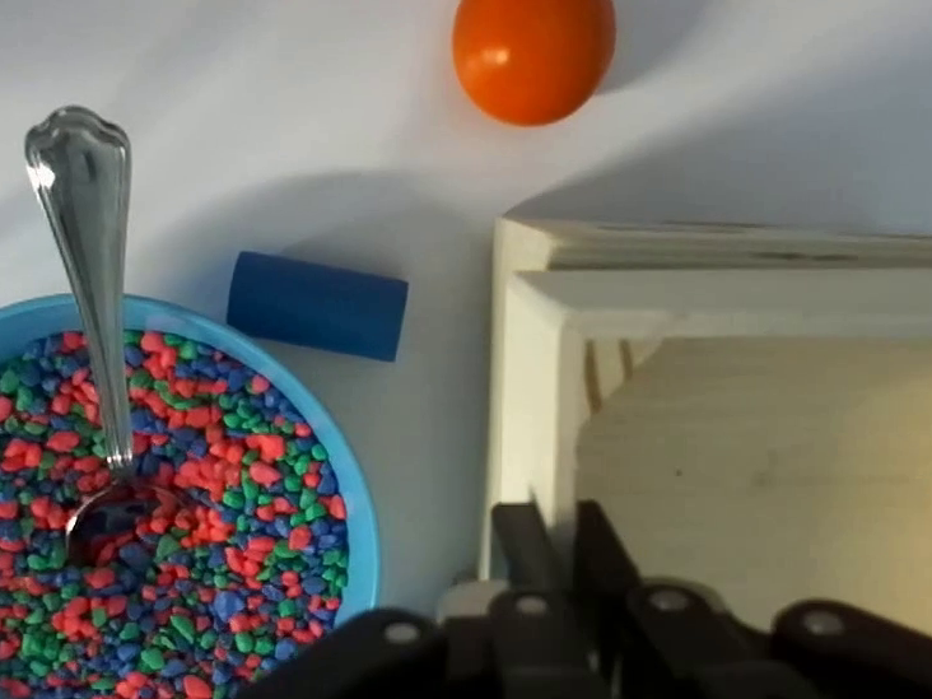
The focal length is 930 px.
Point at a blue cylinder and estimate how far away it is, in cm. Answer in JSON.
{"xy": [318, 306], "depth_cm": 32.1}
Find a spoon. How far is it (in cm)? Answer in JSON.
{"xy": [79, 196], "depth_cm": 22.8}
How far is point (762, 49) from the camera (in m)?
0.324
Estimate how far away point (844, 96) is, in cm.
32.9
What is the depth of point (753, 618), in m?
0.227
